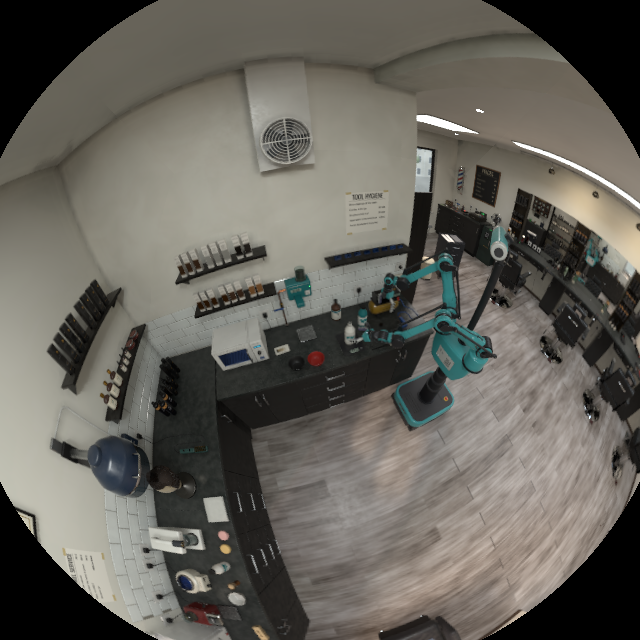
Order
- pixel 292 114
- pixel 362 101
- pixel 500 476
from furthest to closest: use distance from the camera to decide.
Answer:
pixel 500 476 > pixel 362 101 > pixel 292 114

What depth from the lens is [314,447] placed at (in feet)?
6.078

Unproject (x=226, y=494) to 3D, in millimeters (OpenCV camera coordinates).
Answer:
(-548, 1023, 892)

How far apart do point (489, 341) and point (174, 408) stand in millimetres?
2204

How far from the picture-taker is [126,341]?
116.8cm

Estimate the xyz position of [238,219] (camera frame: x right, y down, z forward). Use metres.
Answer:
(-0.494, -0.609, 1.149)

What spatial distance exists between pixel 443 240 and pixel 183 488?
4.426 meters

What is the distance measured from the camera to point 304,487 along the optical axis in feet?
5.139

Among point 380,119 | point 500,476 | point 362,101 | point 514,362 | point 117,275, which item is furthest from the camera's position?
point 514,362

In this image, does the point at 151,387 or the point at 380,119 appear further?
the point at 151,387

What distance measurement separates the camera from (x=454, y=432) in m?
1.742

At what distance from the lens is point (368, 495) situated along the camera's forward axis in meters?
1.459

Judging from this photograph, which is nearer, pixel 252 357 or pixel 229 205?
pixel 229 205

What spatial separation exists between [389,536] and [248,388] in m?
1.810

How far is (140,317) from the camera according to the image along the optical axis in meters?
1.307

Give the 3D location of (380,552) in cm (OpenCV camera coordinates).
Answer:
(52.1, 200.2, 102.3)

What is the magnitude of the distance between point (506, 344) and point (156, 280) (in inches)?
164.12

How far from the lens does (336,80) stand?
2.231 ft

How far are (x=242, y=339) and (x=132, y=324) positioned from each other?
0.995 meters

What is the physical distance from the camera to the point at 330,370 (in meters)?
1.502

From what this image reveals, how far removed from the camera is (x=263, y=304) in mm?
1636

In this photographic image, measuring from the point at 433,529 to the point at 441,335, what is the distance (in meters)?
1.801

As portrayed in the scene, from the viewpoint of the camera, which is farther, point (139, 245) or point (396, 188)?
point (396, 188)
